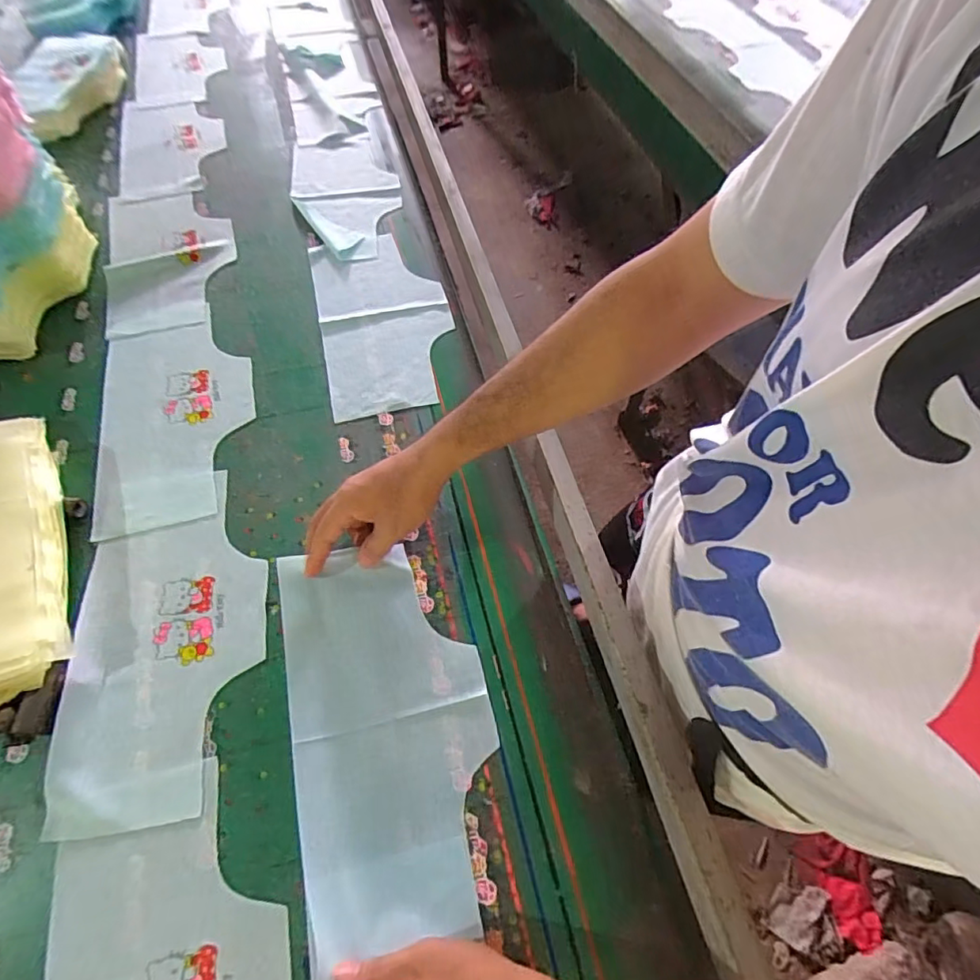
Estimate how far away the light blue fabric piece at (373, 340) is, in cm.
69.8
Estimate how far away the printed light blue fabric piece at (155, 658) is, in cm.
49.3
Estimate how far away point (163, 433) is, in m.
0.627
